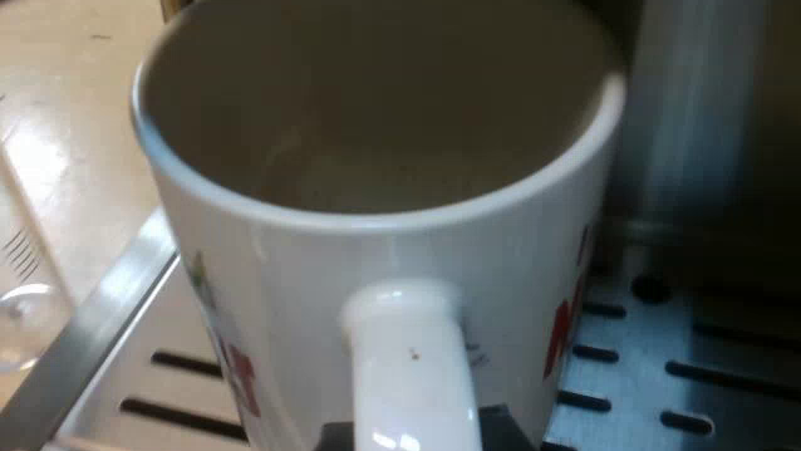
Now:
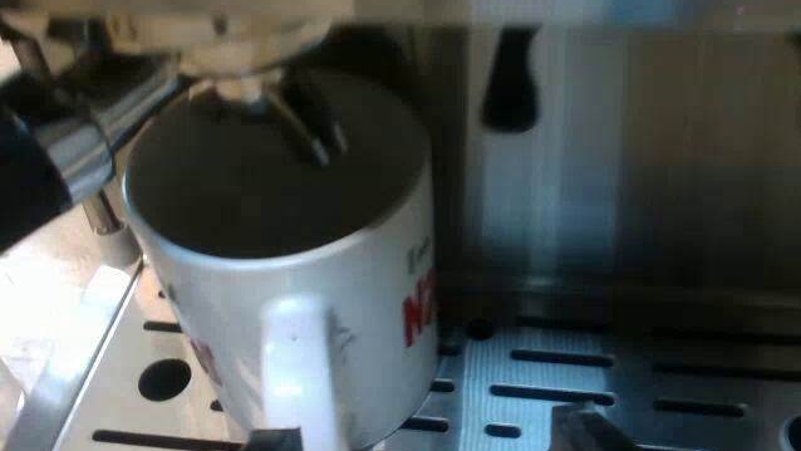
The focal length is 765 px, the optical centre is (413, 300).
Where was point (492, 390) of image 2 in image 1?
[670, 368]
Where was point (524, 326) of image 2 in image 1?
[716, 294]
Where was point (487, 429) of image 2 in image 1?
[664, 417]
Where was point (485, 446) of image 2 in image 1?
[661, 440]
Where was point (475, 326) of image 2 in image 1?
[642, 284]
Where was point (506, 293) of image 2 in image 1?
[689, 251]
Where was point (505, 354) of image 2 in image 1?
[688, 326]
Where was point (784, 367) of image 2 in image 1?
out of view
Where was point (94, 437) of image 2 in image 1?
[152, 362]
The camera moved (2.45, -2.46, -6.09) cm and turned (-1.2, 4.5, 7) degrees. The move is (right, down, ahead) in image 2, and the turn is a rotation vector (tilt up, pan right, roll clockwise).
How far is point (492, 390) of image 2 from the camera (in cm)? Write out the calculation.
Match in image 1: (670, 368)
Lens distortion: small
Corrected for the turn = (670, 368) rotated by (1.2, -4.5, -7) degrees = (610, 323)
Shift in x = 610 − 492 = 118 px
Pixels from centre = 610 − 413 = 197 px
Depth = (focal length × move right − pixels from centre × move ahead) ÷ shift = (765 × 2.45 − 197 × (-6.09)) ÷ 118 = (1874.25 − (-1199.73)) ÷ 118 = 3073.98 ÷ 118 = 26.1 cm
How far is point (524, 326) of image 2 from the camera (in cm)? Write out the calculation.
Match in image 1: (716, 294)
Lens distortion: small
Corrected for the turn = (716, 294) rotated by (1.2, -4.5, -7) degrees = (645, 246)
Shift in x = 645 − 524 = 121 px
Pixels from centre = 645 − 413 = 232 px
Depth = (focal length × move right − pixels from centre × move ahead) ÷ shift = (765 × 2.45 − 232 × (-6.09)) ÷ 121 = (1874.25 − (-1412.88)) ÷ 121 = 3287.13 ÷ 121 = 27.2 cm
